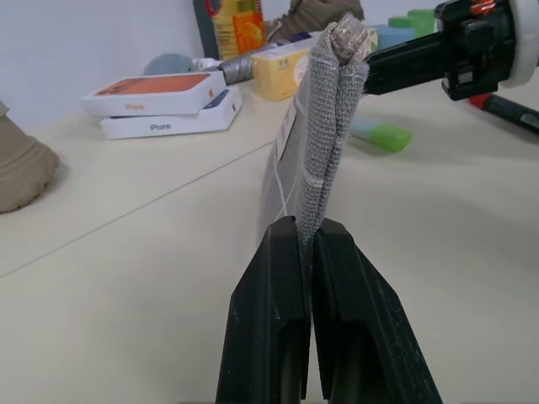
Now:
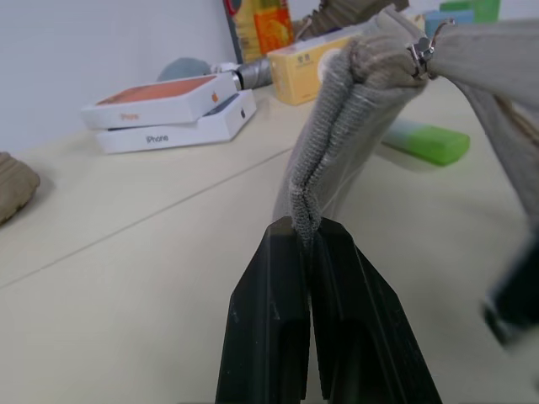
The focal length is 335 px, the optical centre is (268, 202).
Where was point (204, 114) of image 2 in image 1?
[203, 107]
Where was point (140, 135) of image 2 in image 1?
[144, 124]
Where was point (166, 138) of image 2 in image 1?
[168, 126]
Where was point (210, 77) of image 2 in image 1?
[205, 75]
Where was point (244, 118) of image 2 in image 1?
[235, 111]
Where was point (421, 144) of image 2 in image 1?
[379, 137]
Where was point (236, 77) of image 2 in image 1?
[222, 74]
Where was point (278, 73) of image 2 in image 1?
[260, 73]
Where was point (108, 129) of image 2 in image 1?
[111, 116]
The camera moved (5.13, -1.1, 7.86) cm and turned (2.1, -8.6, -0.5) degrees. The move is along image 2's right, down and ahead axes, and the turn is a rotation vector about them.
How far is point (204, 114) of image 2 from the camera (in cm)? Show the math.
Match in image 1: (203, 107)
Lens distortion: small
With the camera's turn undone = (203, 107) rotated by (-2.1, 8.6, 0.5) degrees = (255, 121)
Shift in x = 255 - 204 = 51 px
Pixels from centre = 255 - 268 = -13 px
Depth = (focal length * move right - pixels from centre * move ahead) / shift = (335 * 5.13 - (-13) * 7.86) / 51 = (1718.55 - (-102.18)) / 51 = 1820.73 / 51 = 35.7 cm
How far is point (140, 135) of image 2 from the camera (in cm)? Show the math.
Match in image 1: (144, 124)
Lens distortion: small
With the camera's turn undone = (144, 124) rotated by (-2.1, 8.6, 0.5) degrees = (200, 139)
Shift in x = 200 - 140 = 60 px
Pixels from centre = 200 - 268 = -68 px
Depth = (focal length * move right - pixels from centre * move ahead) / shift = (335 * 5.13 - (-68) * 7.86) / 60 = (1718.55 - (-534.48)) / 60 = 2253.03 / 60 = 37.6 cm
